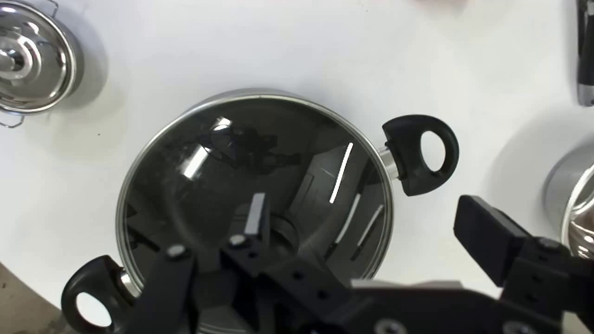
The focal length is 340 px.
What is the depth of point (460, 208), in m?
0.159
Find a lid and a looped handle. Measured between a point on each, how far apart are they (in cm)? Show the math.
Lid: at (256, 143), depth: about 32.9 cm
Looped handle: at (405, 129), depth: about 30.6 cm
Gap in the image plane: about 13.7 cm
Depth gap = 32.9 - 30.6 = 2.3 cm
Straight-line distance = sqrt(gap in the image plane^2 + depth gap^2) = sqrt(13.7^2 + 2.3^2) = 13.9 cm
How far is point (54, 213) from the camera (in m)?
0.390
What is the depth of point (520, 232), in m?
0.126
